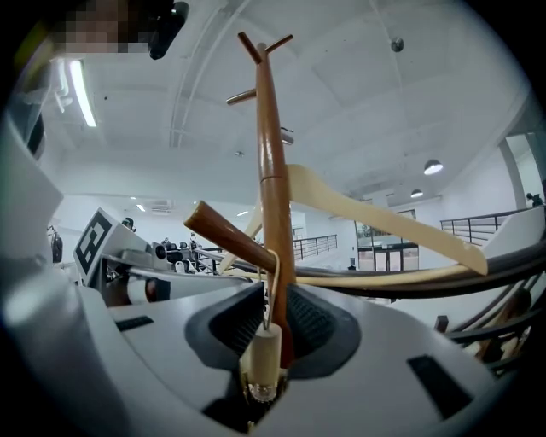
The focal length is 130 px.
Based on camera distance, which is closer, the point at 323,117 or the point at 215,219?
the point at 215,219

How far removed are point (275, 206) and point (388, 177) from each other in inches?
254.44

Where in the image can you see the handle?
(261, 359)

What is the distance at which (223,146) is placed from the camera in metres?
2.871

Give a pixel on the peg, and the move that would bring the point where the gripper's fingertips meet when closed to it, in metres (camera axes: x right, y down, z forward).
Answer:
[228,239], offset (-0.021, -0.040, -0.030)

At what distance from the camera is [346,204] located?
0.116 m

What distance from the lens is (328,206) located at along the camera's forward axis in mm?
126

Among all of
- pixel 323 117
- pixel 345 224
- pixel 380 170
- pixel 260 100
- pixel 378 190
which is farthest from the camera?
pixel 345 224

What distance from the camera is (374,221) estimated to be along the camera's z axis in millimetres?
102

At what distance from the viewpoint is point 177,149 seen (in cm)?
254.1

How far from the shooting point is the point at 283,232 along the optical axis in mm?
133

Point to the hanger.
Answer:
[385,217]

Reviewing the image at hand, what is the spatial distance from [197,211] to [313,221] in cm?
582.9

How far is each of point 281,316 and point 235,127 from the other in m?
3.219

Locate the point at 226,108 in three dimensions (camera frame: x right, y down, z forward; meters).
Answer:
(-0.902, -2.084, 1.939)

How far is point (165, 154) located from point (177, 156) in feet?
0.995

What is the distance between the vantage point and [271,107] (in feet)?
0.494

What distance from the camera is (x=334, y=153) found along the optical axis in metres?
3.437

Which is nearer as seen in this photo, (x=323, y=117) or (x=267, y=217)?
(x=267, y=217)

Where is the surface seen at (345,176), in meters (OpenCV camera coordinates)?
(2.711, -1.595, 4.420)
